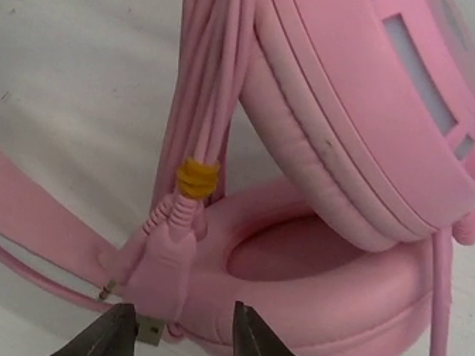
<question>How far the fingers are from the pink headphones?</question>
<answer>My estimate: 82 millimeters.</answer>
